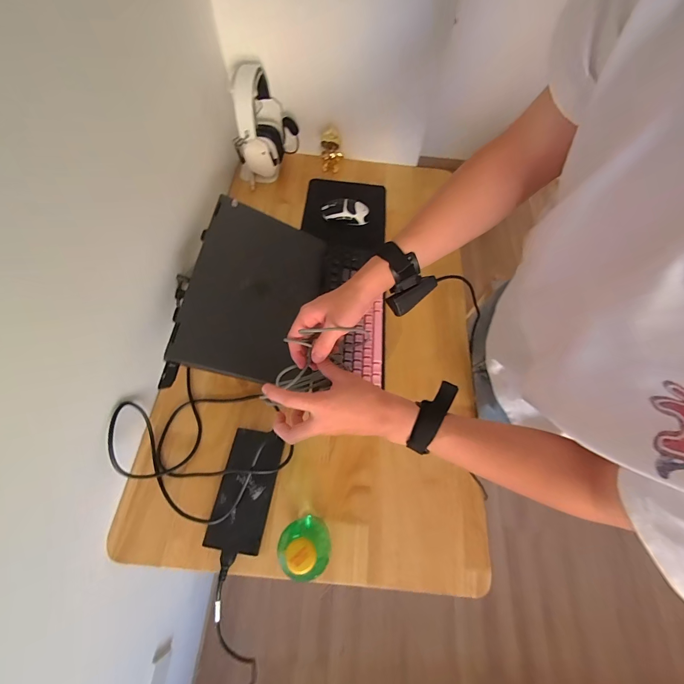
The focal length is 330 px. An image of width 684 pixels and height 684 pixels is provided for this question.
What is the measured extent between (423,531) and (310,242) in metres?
0.62

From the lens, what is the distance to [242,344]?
0.71 metres

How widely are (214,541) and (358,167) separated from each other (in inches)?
37.81

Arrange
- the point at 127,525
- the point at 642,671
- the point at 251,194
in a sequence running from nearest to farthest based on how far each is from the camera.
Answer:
the point at 127,525
the point at 251,194
the point at 642,671

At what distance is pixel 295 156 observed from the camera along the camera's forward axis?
949mm

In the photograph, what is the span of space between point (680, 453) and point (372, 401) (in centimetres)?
26.3

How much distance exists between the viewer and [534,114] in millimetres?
339

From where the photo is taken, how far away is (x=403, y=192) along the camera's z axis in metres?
0.93

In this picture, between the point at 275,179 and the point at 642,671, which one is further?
the point at 642,671

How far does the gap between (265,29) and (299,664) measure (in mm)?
1886

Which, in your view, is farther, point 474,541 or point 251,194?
point 251,194

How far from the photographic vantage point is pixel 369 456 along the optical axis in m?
0.60

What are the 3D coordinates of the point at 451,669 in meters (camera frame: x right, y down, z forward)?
(0.390, 1.165, 1.178)

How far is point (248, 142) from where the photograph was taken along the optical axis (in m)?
0.81

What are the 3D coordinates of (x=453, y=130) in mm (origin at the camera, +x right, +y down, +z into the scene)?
(345, -650, 1020)

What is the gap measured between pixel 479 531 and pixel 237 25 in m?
1.06

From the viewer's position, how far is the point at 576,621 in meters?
1.29

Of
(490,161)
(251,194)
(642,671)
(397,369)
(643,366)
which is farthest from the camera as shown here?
(642,671)

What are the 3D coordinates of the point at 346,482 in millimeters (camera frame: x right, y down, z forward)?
(8, 246, 578)

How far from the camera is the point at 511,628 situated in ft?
4.07

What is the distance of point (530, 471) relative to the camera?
1.138ft

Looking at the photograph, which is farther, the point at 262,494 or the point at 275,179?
the point at 275,179

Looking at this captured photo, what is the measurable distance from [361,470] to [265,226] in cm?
54.1
